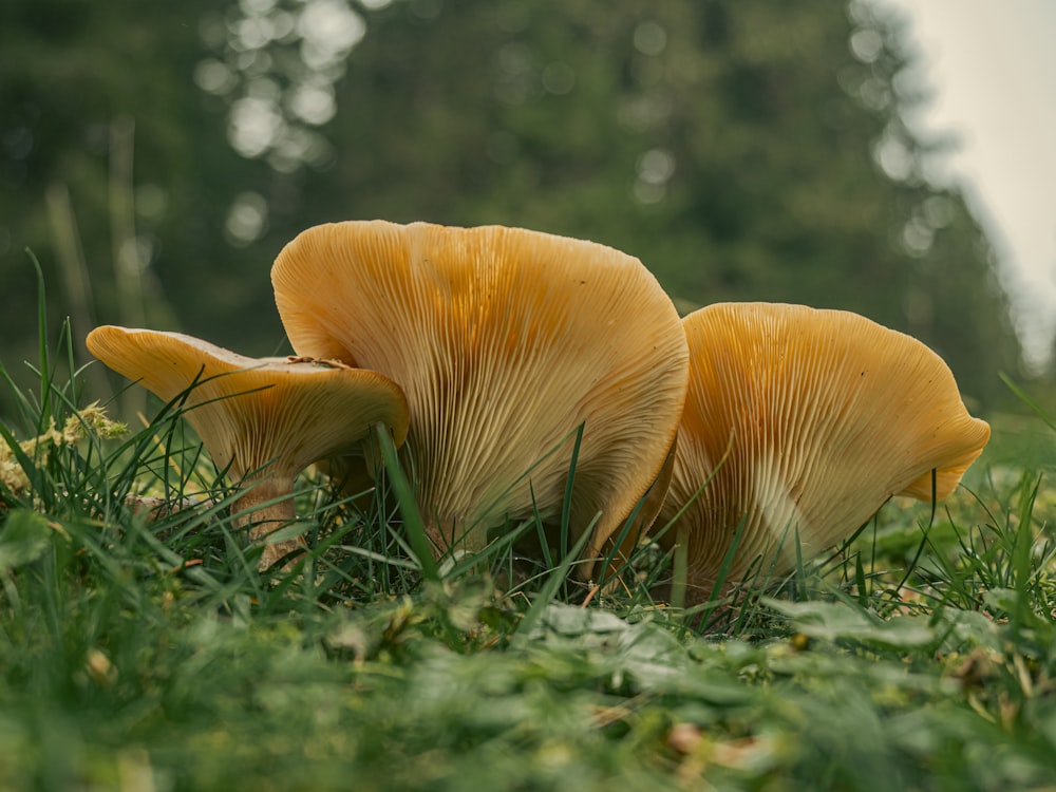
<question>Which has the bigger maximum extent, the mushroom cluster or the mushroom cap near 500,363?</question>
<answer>mushroom cluster</answer>
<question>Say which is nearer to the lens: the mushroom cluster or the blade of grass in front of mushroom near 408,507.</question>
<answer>blade of grass in front of mushroom</answer>
